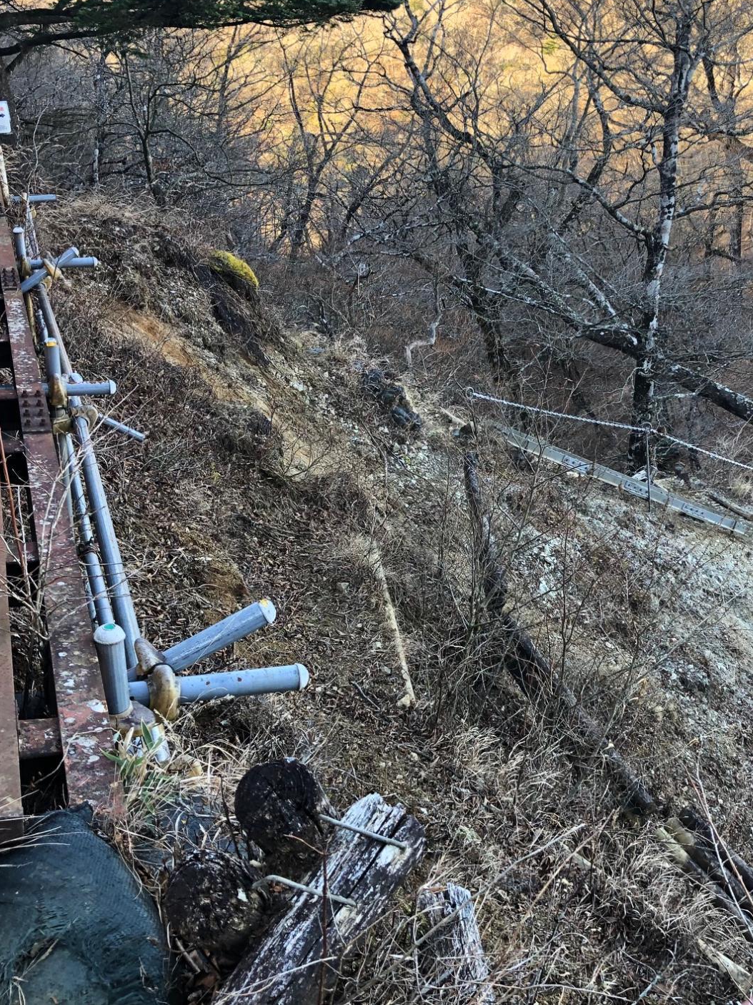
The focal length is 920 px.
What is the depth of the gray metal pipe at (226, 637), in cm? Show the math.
Edges: (167, 663), (274, 606)
Actual size: about 39.4 cm
Size in pixels = sqrt((274 - 167)^2 + (663 - 606)^2) = 121 px
Distance = focal length * actual size / size in pixels = 920 * 39.4 / 121 = 299.6 cm
